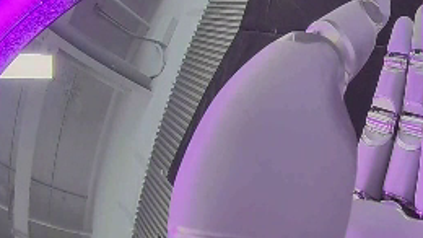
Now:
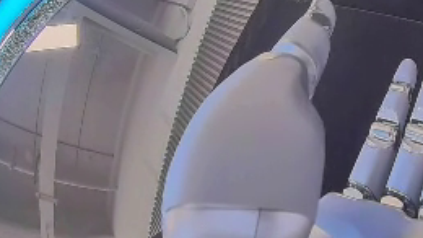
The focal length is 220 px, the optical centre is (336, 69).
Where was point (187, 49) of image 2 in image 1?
[162, 86]
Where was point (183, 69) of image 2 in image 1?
[157, 106]
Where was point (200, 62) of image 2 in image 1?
[176, 99]
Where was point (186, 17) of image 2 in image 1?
[161, 53]
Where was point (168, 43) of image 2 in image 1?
[143, 80]
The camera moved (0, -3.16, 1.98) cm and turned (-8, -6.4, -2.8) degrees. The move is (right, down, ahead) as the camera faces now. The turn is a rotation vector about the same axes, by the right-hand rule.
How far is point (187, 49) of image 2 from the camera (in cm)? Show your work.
Same point in image 1: (162, 86)
Lens distortion: too large to triangulate
Depth by eye ≈ 145.3 cm
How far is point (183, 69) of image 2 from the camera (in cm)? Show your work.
Same point in image 1: (157, 106)
Lens distortion: too large to triangulate
Depth by eye ≈ 141.3 cm
